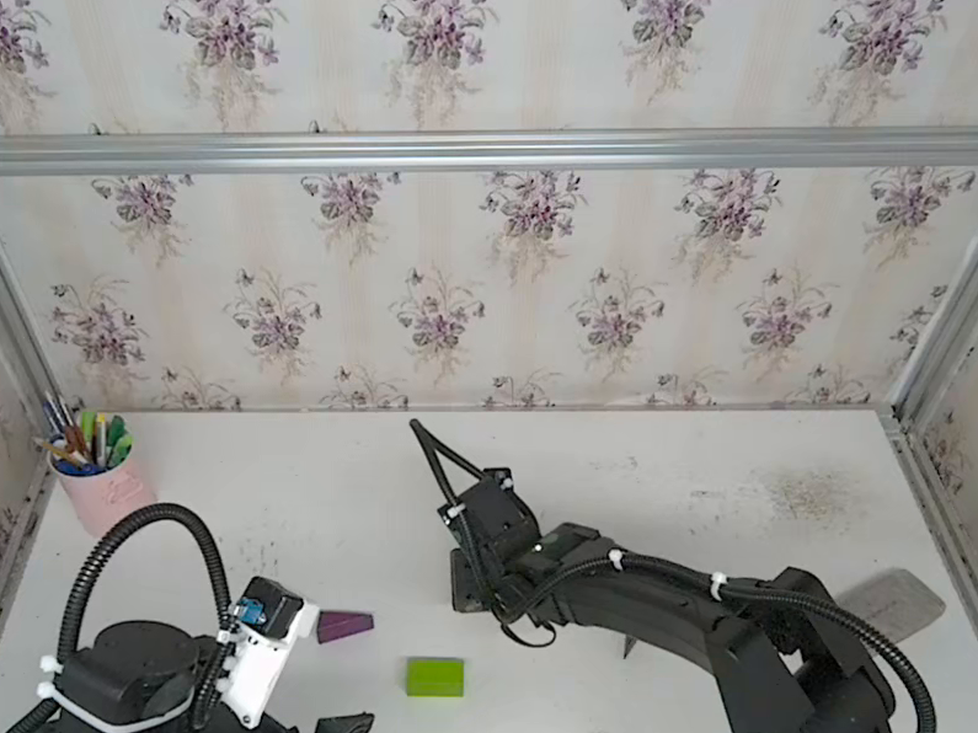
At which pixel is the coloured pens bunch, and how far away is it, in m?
(79, 443), 1.041 m
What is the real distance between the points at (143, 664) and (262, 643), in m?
0.095
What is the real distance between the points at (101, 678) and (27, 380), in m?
0.822
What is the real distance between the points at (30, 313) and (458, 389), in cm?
55.2
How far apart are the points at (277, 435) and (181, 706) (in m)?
0.747
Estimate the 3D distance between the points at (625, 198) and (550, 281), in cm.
13.5
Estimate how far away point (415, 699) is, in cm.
95.5
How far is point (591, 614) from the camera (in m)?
0.700
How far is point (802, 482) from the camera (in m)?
1.156
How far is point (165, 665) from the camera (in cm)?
49.2
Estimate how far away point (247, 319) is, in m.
1.157
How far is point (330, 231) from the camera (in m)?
1.068
